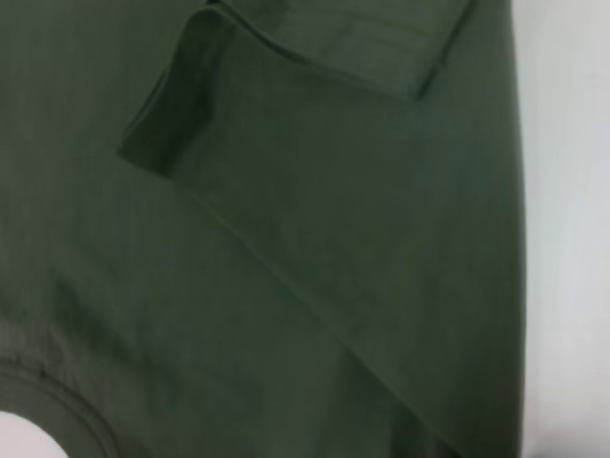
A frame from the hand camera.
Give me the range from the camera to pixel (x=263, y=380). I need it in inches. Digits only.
9.2

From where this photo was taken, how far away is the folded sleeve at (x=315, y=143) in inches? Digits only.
8.9

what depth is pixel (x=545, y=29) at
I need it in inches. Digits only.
7.5

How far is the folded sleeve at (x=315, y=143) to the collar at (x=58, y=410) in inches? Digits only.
7.4

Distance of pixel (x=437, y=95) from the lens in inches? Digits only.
8.0

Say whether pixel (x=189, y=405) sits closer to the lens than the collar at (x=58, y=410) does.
Yes

